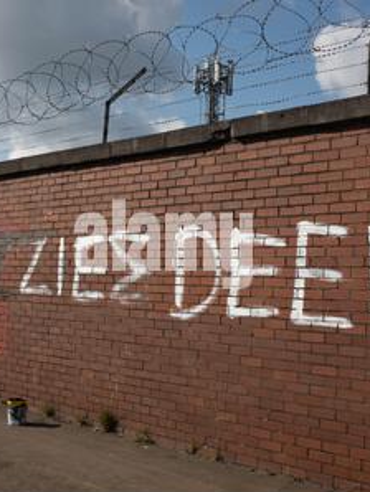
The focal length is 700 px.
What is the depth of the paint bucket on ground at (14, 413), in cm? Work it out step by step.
Endpoints: (16, 397), (16, 425)
Actual size ≈ 28.5 cm
Apparent size = 425 − 397 = 28 px
Distance from the camera = focal length × actual size / apparent size = 700 × 28.5 / 28 = 712.5 cm
